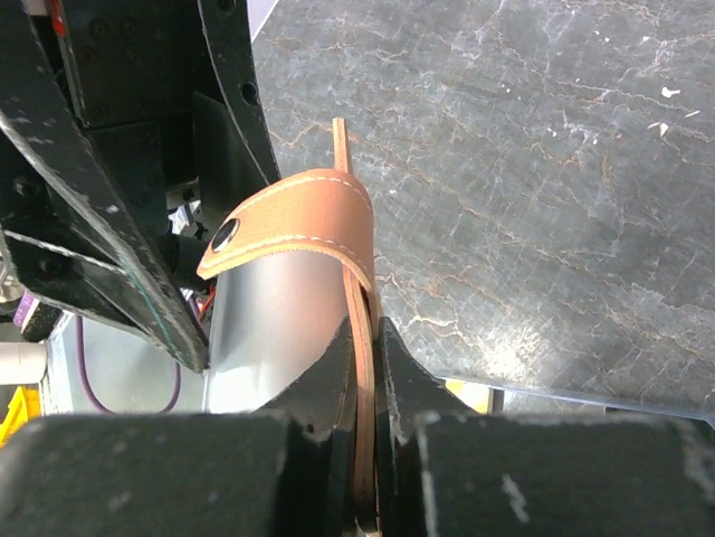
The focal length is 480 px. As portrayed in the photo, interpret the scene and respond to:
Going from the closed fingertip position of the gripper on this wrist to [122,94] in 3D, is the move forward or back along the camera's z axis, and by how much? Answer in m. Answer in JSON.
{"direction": "forward", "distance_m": 0.023}

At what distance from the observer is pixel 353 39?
530 mm

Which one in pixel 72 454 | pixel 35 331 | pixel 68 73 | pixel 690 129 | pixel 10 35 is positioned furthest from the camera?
pixel 35 331

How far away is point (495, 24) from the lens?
411mm

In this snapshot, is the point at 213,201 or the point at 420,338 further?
the point at 420,338

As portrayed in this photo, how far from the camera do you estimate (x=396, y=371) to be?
9.7cm

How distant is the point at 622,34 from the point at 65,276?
37.6cm

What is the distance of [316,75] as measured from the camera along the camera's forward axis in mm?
561

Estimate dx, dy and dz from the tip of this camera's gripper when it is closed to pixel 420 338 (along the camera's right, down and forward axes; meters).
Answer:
(0.049, 0.040, 0.251)

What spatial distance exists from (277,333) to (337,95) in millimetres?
437

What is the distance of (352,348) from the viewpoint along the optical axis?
0.113 meters

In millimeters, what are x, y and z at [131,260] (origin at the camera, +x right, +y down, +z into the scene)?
(-65, -2, 142)

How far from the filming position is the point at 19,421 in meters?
2.670

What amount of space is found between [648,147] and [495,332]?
16.3 cm

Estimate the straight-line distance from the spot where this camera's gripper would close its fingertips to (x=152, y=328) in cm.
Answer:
6.8

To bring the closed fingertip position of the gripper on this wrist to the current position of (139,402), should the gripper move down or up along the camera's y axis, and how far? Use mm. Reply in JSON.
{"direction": "down", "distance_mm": 169}

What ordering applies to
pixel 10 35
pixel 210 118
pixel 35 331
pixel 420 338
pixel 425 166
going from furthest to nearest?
pixel 35 331, pixel 425 166, pixel 420 338, pixel 210 118, pixel 10 35

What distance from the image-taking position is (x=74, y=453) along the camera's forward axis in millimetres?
33

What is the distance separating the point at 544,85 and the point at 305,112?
0.929ft

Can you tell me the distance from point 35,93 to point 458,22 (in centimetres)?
39.4

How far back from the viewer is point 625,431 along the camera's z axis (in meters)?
0.032

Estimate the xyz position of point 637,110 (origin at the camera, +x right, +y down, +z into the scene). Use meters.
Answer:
(0.191, -0.108, 0.321)

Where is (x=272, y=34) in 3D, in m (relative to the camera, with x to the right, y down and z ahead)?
(-0.112, -0.310, 0.641)

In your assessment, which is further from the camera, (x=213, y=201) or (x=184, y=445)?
(x=213, y=201)

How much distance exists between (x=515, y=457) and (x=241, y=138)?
0.165 meters

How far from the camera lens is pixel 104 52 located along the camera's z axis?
0.163 metres

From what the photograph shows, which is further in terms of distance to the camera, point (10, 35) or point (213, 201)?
point (213, 201)
